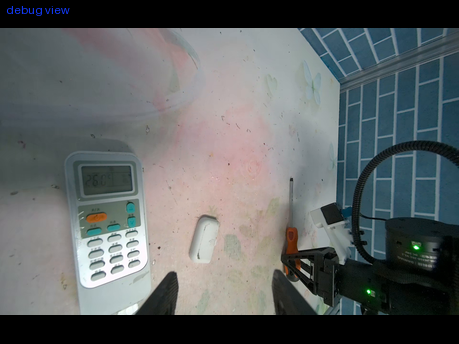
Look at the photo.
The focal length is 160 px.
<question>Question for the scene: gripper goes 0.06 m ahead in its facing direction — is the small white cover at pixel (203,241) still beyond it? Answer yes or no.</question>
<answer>Yes.</answer>
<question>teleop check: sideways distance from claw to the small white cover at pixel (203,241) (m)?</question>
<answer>0.024 m to the left.</answer>
